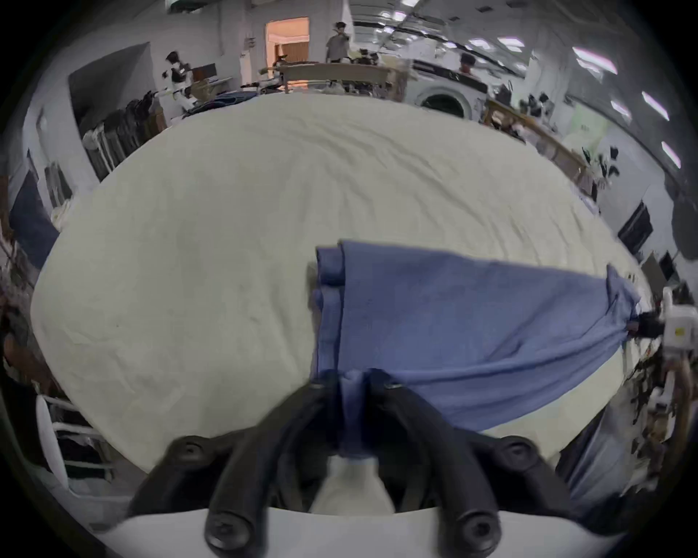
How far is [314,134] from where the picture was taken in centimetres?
31.4

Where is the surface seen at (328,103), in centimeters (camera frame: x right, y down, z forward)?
(-6.6, -56.8, 50.7)

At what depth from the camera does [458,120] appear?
2.082 feet

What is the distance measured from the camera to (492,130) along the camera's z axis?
2.266ft

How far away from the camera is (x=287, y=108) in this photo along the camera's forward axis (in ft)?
1.431

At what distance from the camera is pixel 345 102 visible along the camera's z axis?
0.526 metres

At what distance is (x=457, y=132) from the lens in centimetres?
47.3

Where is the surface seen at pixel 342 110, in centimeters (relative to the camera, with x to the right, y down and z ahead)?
(-1.9, -46.3, 44.4)

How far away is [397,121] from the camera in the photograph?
431mm

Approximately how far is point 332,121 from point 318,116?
54mm

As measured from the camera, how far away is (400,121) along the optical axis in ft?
1.431

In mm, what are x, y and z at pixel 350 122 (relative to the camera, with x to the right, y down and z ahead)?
(4, -344, 371)

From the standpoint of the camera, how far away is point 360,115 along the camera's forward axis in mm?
422
